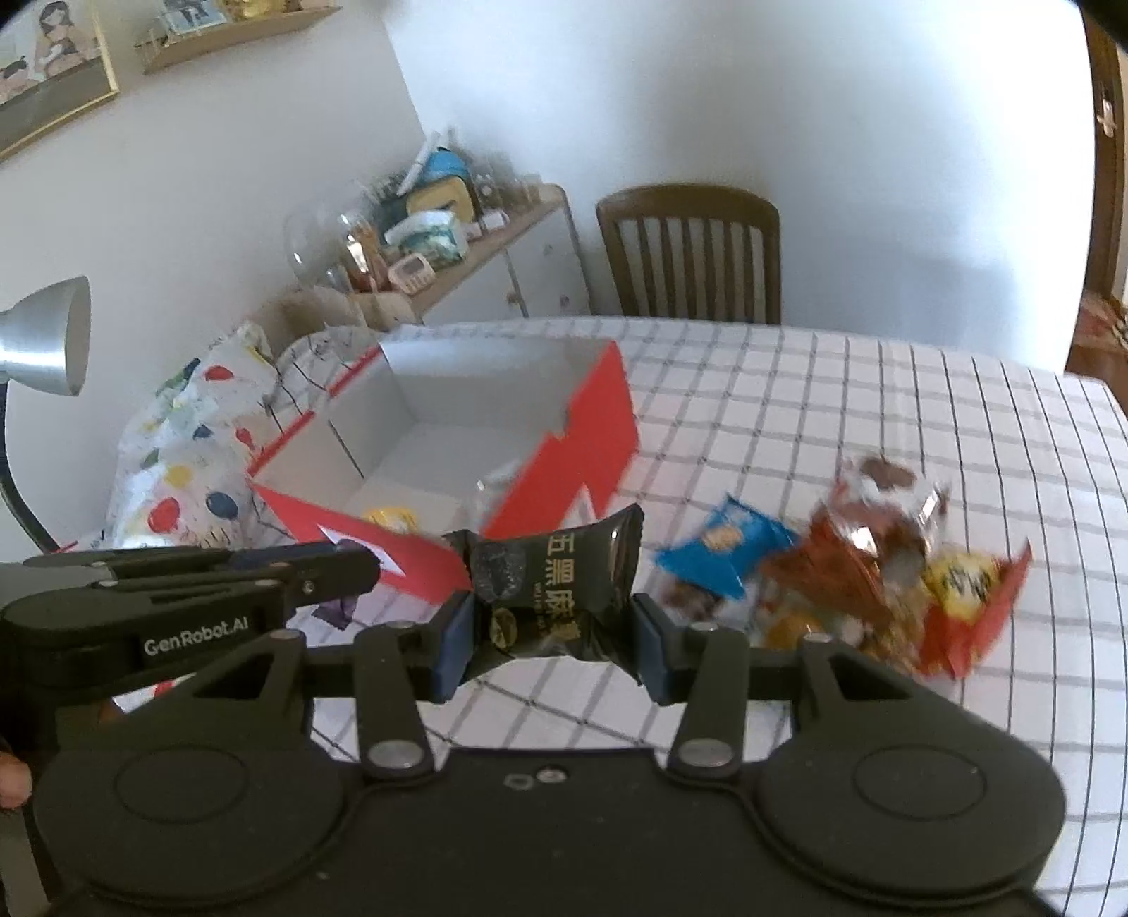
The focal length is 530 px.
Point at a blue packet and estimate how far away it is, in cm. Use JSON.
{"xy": [738, 536], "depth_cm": 31.3}
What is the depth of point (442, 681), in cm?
9.0
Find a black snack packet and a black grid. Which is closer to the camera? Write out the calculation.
Black snack packet: pixel (554, 593), depth ≈ 12.8 cm
Black grid: pixel (749, 412), depth ≈ 45.1 cm
Depths: 12.8 < 45.1
Answer: black snack packet
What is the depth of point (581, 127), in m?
0.987
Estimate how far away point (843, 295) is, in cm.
100.8
